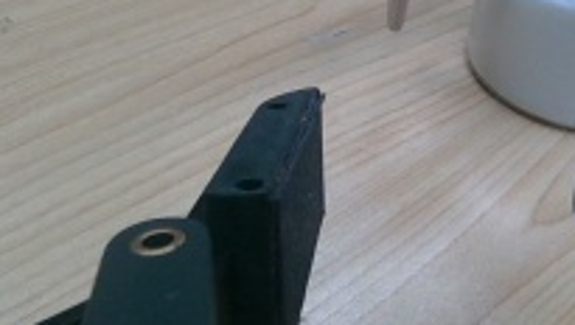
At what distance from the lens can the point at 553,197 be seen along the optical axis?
0.787 feet

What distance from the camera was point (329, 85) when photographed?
11.54 inches

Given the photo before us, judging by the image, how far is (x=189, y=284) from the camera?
67 millimetres

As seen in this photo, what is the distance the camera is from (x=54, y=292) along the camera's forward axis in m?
0.21

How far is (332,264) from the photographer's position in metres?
0.22

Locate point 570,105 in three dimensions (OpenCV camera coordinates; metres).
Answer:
(0.125, -0.025, 0.253)

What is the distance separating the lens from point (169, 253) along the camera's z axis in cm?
7.2

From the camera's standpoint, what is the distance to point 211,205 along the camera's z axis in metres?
0.08

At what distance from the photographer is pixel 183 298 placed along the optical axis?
6.5 cm

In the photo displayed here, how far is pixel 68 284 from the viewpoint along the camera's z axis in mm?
216
